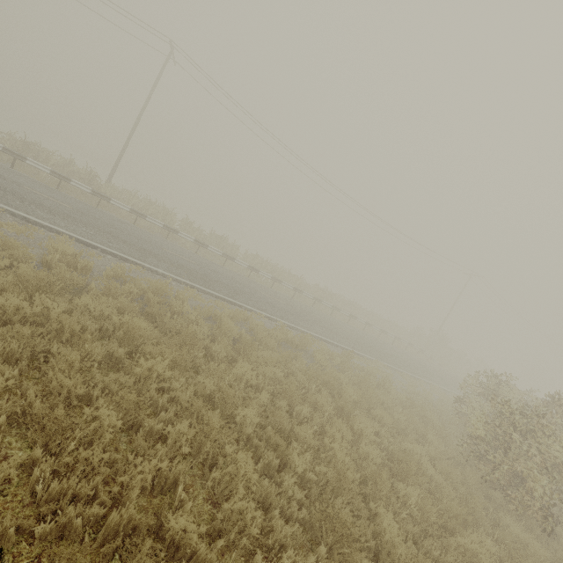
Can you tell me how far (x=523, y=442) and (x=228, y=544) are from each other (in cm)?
857

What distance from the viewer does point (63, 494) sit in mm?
2916

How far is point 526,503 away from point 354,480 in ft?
18.0

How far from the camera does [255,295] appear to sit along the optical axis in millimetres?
15281

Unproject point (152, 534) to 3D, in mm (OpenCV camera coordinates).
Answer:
(-1437, 2820, 3139)

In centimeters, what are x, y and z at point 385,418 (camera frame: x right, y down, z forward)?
(306, 402, 827)

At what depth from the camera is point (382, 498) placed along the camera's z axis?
5152 mm

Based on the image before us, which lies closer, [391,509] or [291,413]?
[391,509]

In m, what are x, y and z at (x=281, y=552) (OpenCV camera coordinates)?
(0.01, 3.50, 3.64)

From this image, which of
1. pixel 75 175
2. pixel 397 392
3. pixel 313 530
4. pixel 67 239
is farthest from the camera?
pixel 75 175

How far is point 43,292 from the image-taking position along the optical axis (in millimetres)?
5711

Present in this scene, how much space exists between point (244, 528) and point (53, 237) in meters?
9.92

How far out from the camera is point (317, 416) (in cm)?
691

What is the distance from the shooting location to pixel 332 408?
7137mm

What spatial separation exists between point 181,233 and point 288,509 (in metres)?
16.5

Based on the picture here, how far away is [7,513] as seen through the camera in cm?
257

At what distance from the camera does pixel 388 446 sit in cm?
739

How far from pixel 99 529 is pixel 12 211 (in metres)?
10.2

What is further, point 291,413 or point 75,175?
point 75,175

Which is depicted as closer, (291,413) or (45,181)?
(291,413)

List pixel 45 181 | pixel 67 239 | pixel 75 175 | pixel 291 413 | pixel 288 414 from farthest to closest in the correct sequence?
pixel 75 175 > pixel 45 181 > pixel 67 239 > pixel 291 413 > pixel 288 414

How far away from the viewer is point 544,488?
7031 millimetres

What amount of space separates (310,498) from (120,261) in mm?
9331
